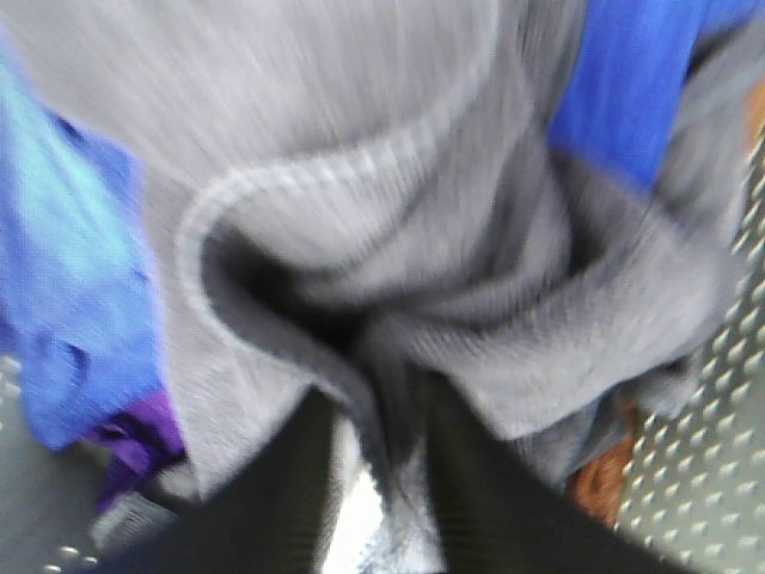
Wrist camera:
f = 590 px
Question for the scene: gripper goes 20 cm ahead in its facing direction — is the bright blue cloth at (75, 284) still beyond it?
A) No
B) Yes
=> A)
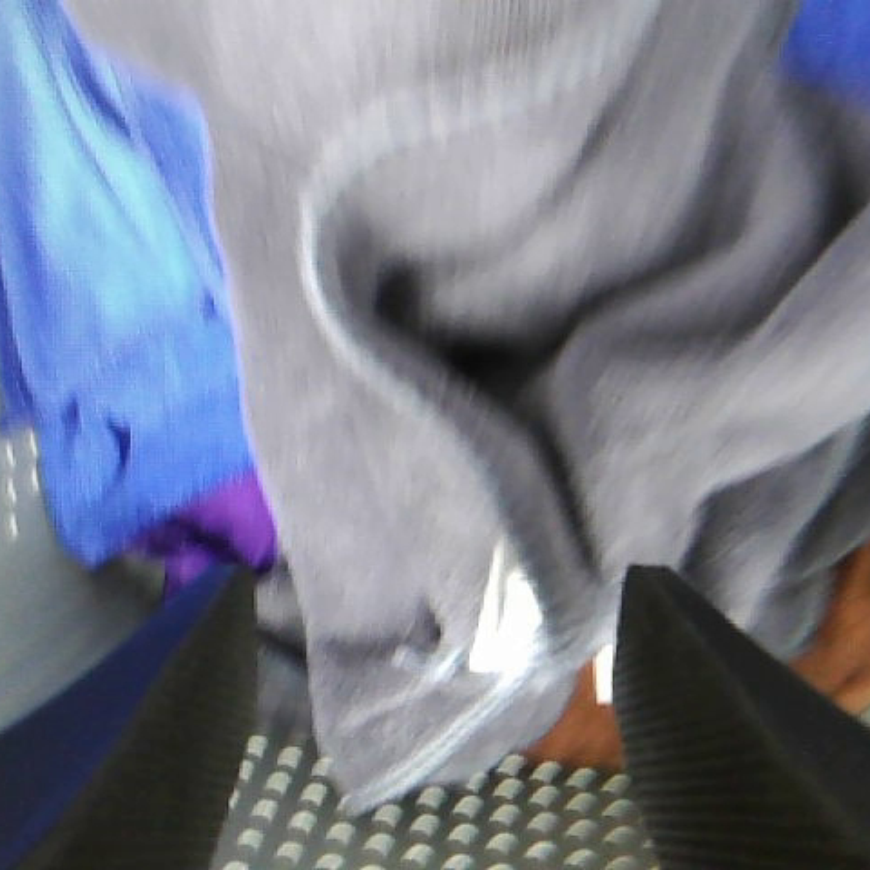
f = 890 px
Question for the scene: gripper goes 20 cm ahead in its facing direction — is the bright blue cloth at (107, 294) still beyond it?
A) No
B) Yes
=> A)
